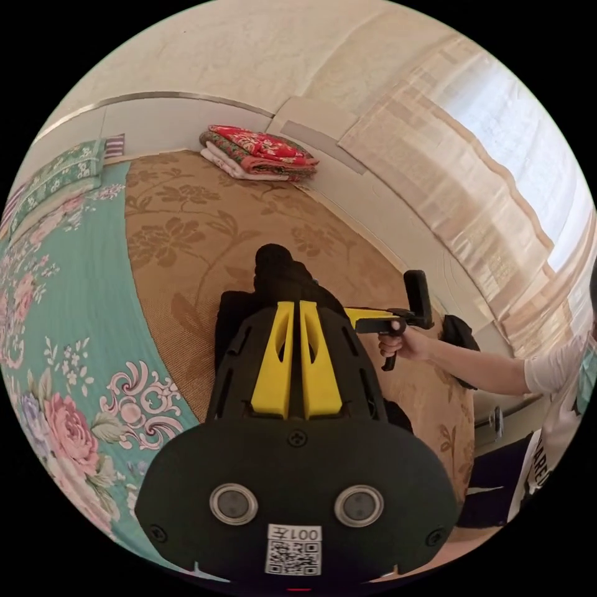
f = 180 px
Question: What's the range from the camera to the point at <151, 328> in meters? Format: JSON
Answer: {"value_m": 0.253}

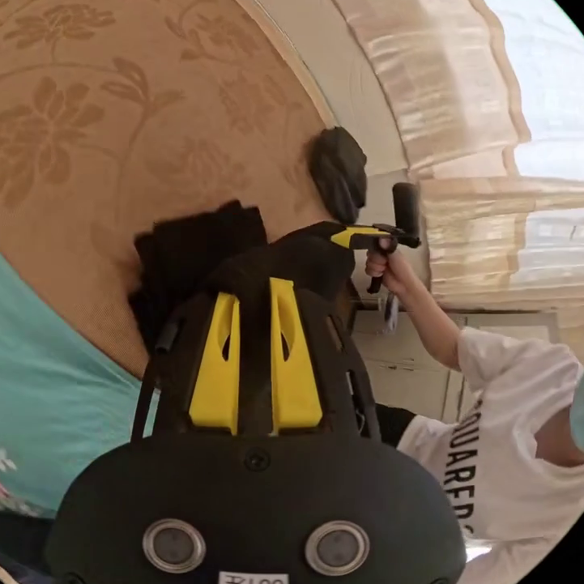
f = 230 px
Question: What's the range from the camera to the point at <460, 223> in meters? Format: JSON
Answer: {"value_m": 1.366}

